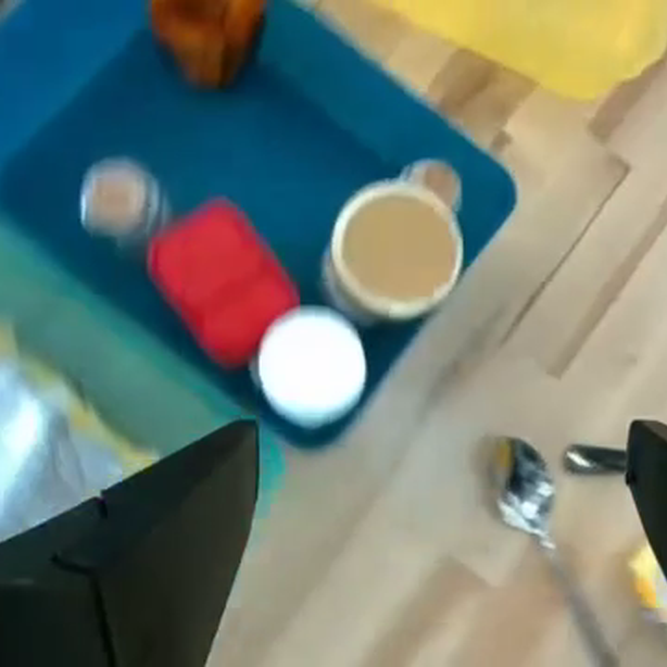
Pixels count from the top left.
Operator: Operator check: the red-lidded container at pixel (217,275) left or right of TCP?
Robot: Relative to my fingers, the red-lidded container is on my left.
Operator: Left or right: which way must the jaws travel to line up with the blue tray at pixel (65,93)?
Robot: To line up with the blue tray at pixel (65,93), the gripper must shift left.
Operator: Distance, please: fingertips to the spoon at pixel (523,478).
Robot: The straight-line distance between the gripper tips and the spoon at pixel (523,478) is 263 millimeters.
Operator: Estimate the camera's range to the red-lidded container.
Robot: The red-lidded container appears at a camera distance of 273 millimeters.
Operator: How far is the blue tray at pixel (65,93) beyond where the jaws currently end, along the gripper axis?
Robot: Along where the gripper points, the separation between its tips and the blue tray at pixel (65,93) is 276 millimeters.
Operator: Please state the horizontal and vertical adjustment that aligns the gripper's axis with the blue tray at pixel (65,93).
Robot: To center the blue tray at pixel (65,93) on the tool axis, the gripper moves 202 millimeters left and 72 millimeters up.
